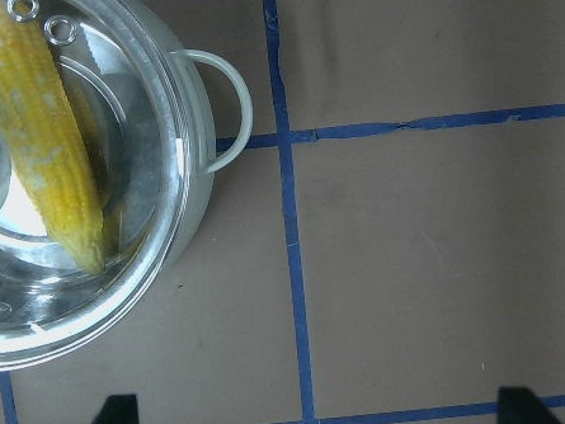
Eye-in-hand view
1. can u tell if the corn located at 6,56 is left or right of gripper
left
